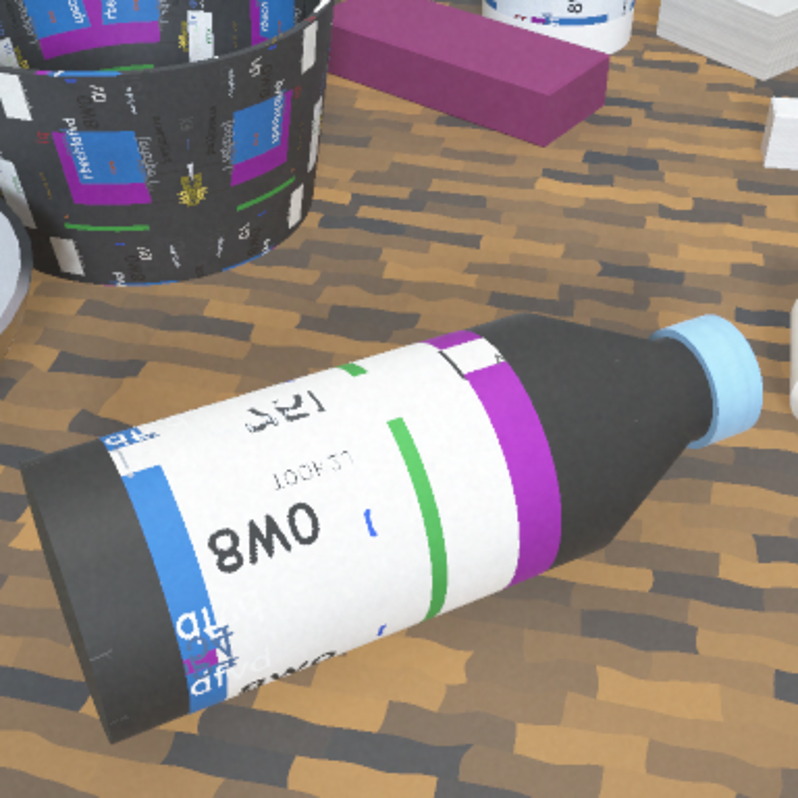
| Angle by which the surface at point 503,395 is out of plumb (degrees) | 68° |
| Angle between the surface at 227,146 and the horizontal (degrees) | 82° |
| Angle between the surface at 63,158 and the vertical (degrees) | 8° |
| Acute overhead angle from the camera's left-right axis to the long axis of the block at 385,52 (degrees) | 37° |
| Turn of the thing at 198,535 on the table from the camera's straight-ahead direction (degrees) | 64° |
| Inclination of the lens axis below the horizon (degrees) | 40° |
